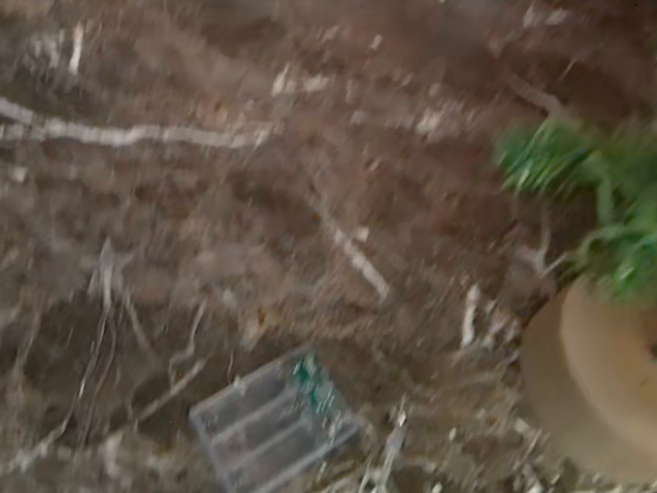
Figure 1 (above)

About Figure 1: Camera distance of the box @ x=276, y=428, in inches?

Roughly 13.8 inches.

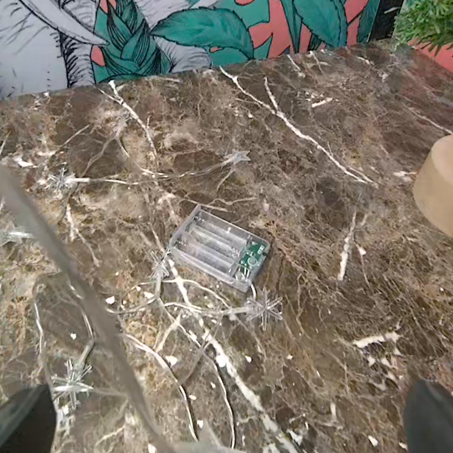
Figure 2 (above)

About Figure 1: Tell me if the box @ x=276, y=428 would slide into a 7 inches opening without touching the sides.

yes

